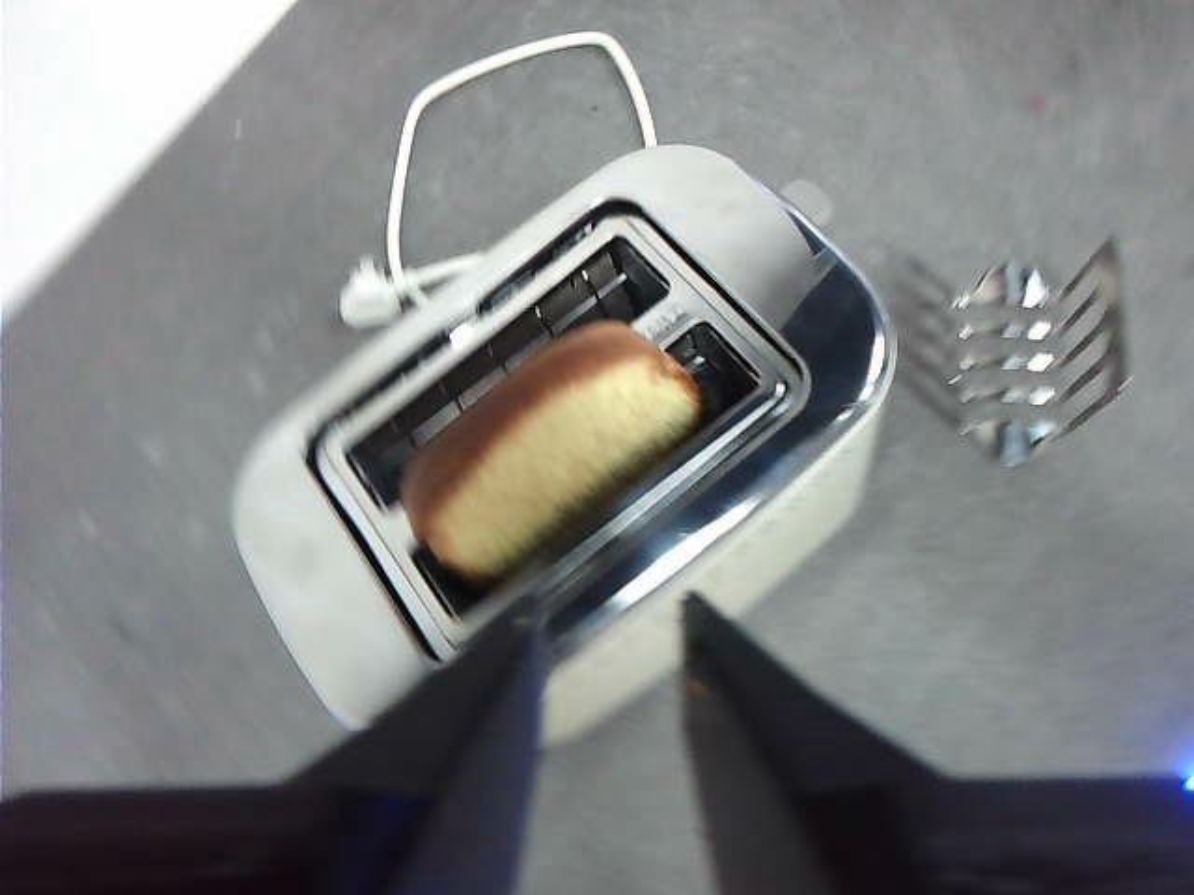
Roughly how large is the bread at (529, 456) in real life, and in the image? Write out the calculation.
Physical size ≈ 10.6 cm
Edges: (422, 540), (664, 353)
Size in the image = √((664 − 422)² + (540 − 353)²) = 306 px
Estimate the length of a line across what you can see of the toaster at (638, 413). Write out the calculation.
Physical size ≈ 24.4 cm
Edges: (304, 672), (843, 256)
Size in the image = √((843 − 304)² + (672 − 256)²) = 681 px
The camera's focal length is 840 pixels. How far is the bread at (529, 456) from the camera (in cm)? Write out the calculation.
Distance = focal length × physical size / size in the image = 840 × 10.6 / 306 = 29.1 cm
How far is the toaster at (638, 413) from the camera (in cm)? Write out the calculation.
Distance = focal length × physical size / size in the image = 840 × 24.4 / 681 = 30.1 cm
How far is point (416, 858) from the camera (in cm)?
7.3
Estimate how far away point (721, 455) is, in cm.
29.2
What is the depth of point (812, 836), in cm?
7.1
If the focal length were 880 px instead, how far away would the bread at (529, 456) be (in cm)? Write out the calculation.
Distance = focal length × physical size / size in the image = 880 × 10.6 / 306 = 30.5 cm
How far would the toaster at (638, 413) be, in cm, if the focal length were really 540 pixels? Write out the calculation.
Distance = focal length × physical size / size in the image = 540 × 24.4 / 681 = 19.3 cm
